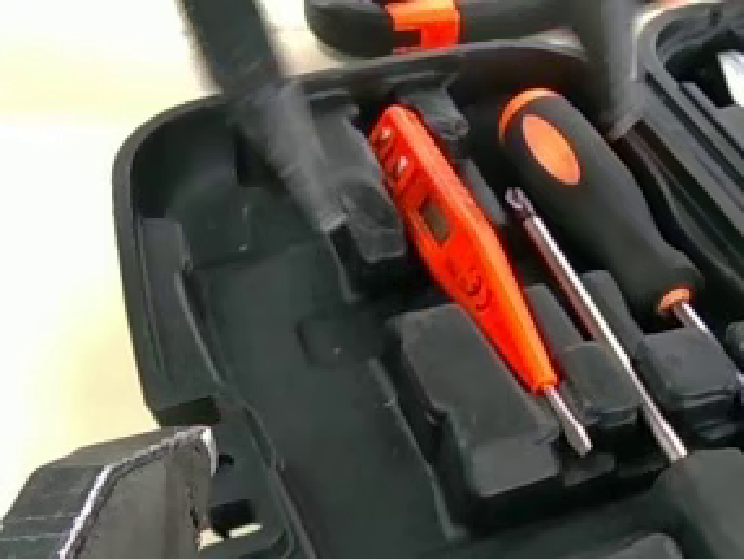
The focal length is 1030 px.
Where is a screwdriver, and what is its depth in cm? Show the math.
Location: (451, 230)
Endpoints: (455, 300), (509, 267)
Apparent size = sqrt((509 - 455)^2 + (300 - 267)^2) = 63 px
Physical size: about 1.5 cm
Depth = focal length * physical size / apparent size = 1030 * 1.5 / 63 = 24.5 cm
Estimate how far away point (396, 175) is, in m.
0.268
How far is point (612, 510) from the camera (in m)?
0.220
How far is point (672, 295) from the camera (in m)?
0.246
